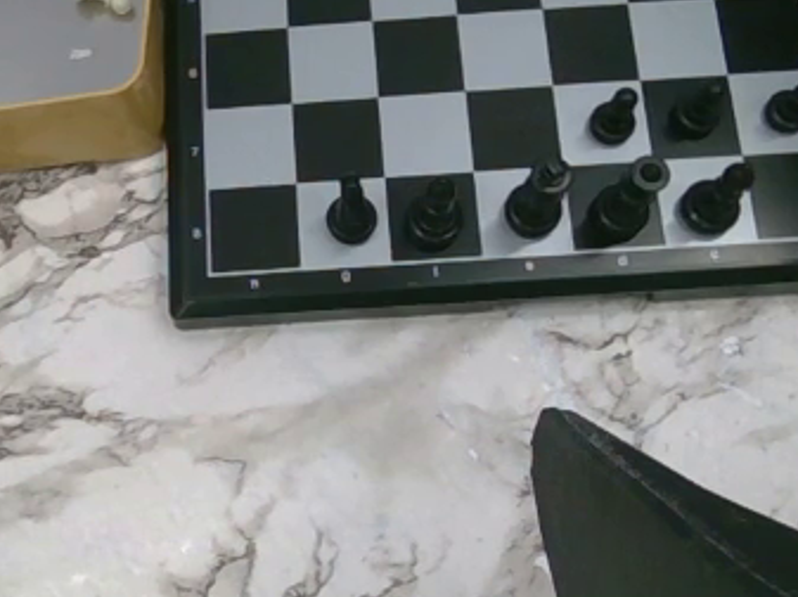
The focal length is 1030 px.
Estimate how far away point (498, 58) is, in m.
0.376
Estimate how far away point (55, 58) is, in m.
0.404
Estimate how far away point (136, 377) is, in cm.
37.0
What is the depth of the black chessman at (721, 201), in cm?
33.9
